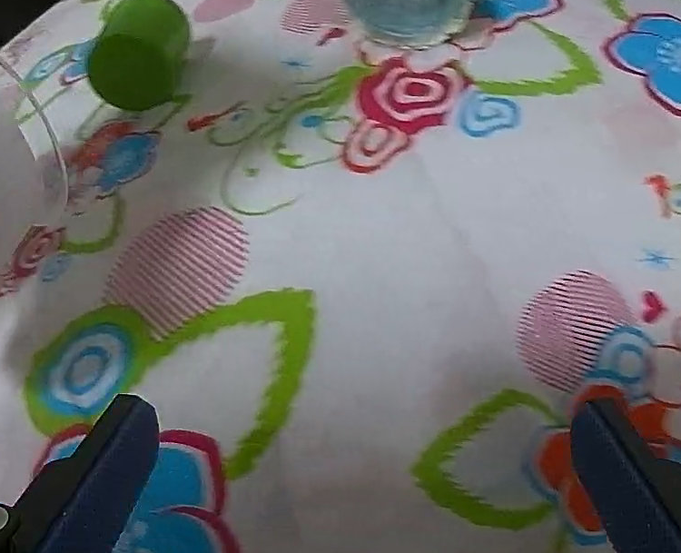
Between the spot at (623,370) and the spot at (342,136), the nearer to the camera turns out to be the spot at (623,370).
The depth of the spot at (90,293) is 0.21 m.
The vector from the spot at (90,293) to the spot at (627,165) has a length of 0.21 m.
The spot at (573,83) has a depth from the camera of 0.21 m.
